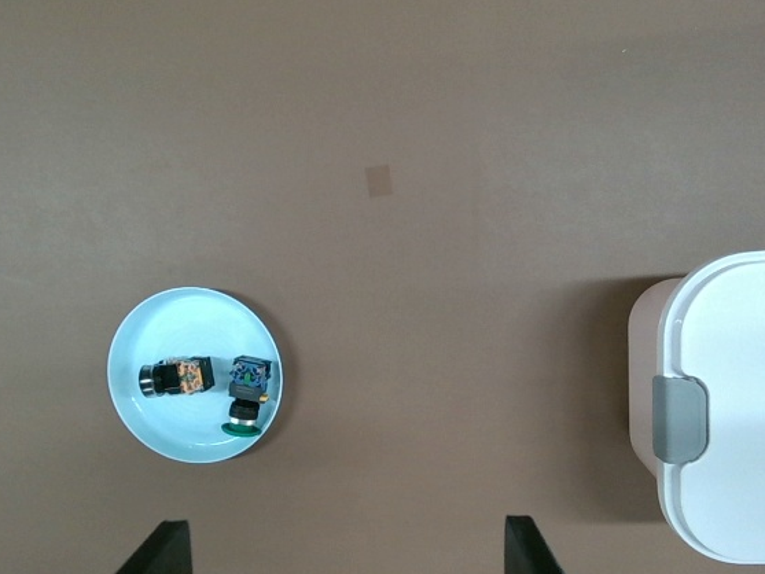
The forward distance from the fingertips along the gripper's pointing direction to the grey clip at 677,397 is 22.0 cm.
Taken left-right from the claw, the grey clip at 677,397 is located 22.2 cm right.
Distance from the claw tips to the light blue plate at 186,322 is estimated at 44.6 cm.
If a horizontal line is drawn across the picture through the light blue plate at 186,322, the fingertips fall below it.
